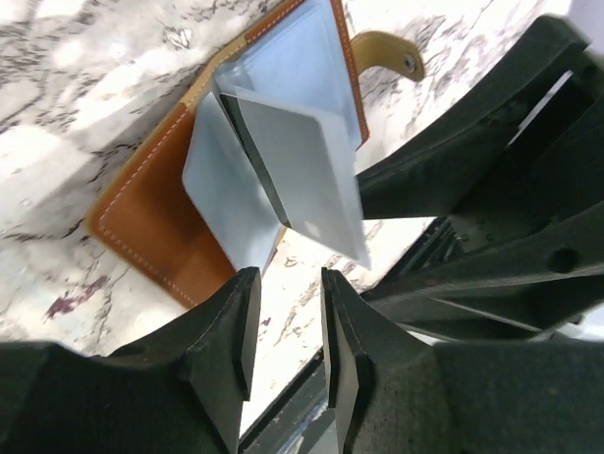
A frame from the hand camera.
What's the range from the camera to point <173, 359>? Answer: 2.6 in.
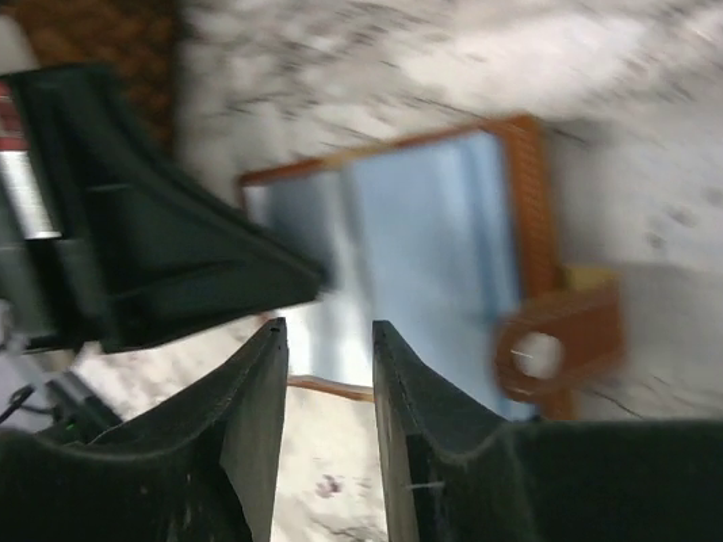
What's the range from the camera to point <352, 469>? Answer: 10.0 in.
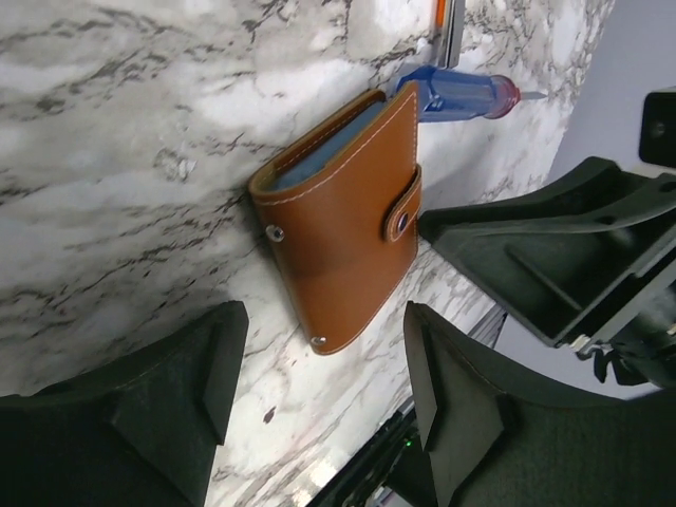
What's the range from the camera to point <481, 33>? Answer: 8.5 in.
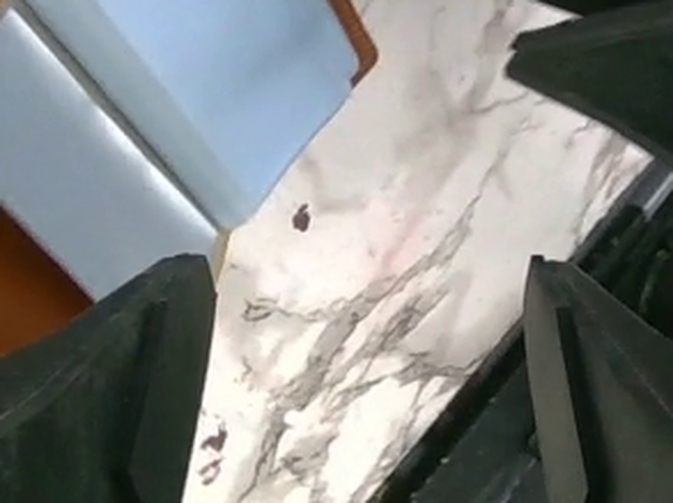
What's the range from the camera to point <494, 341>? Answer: 16.4 in.
